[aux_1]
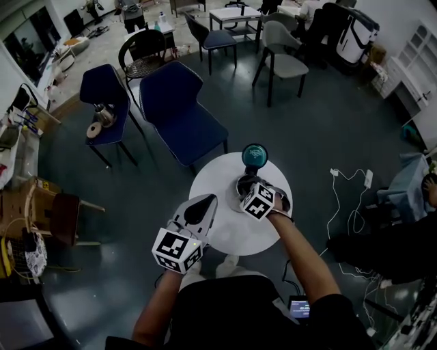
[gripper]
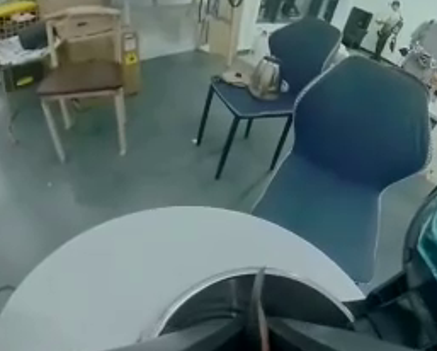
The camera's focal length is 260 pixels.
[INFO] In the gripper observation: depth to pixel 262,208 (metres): 0.83
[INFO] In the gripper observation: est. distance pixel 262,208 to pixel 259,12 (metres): 4.60
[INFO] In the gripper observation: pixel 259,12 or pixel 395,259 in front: pixel 395,259
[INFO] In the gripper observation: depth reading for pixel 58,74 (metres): 1.27
